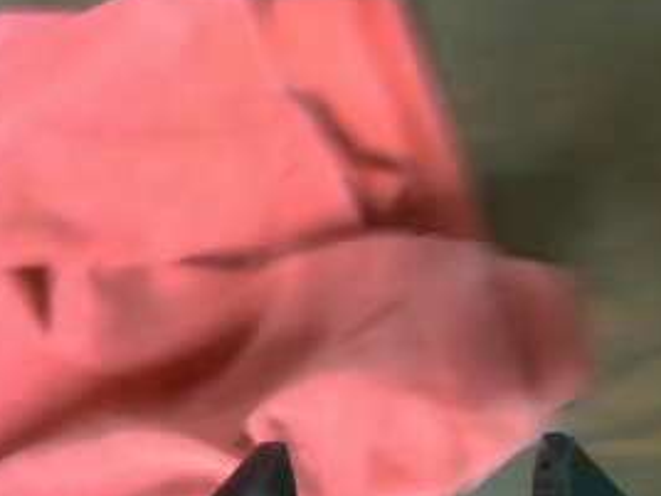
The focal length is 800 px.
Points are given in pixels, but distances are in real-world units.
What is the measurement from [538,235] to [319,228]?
0.080 m

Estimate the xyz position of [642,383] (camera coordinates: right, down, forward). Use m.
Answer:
(0.111, 0.048, 0.276)

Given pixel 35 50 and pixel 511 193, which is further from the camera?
pixel 35 50

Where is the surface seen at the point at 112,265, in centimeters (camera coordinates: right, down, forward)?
(-7.8, 0.6, 29.9)

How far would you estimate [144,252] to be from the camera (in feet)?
0.979

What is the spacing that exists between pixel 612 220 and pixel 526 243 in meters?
0.033

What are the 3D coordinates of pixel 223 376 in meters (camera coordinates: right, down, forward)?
(-0.035, 0.043, 0.278)

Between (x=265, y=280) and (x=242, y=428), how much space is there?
52 millimetres

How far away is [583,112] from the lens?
293 millimetres

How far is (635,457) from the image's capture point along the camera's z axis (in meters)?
0.273

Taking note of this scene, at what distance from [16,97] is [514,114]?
0.189m

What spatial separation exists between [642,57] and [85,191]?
21.5 centimetres

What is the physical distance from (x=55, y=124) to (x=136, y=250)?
0.058 m

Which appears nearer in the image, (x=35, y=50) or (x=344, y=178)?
(x=344, y=178)

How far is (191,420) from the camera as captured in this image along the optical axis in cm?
27.1

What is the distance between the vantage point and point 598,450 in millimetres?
275

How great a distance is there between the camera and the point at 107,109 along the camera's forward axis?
1.006 ft

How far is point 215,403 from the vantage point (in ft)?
0.896

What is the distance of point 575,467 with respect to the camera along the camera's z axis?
8.5cm

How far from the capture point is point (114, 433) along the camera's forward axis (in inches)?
10.77
